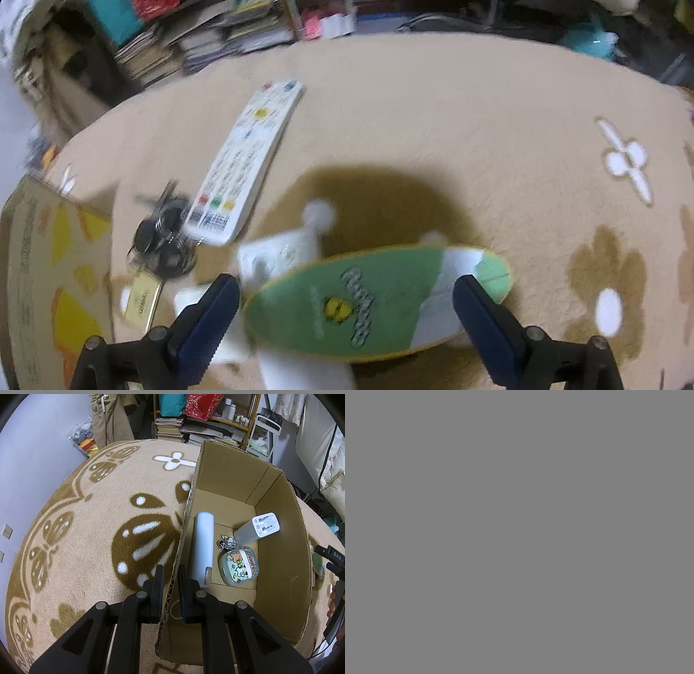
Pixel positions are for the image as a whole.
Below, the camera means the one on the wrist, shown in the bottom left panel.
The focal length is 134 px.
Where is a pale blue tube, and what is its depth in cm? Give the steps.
Position in the image: (202, 549)
Opposite edges: (192, 549), (213, 551)
Size in the image = sqrt((213 - 192)^2 + (551 - 549)^2) = 21 px
True size: about 2.7 cm
Depth = focal length * true size / size in the image = 134 * 2.7 / 21 = 17.2 cm
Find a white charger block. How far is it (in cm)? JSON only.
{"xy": [257, 528], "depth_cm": 14.4}
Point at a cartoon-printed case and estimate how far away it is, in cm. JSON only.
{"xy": [238, 566], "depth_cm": 15.9}
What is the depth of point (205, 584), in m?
0.146
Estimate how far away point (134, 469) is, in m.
0.274
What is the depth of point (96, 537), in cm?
19.4
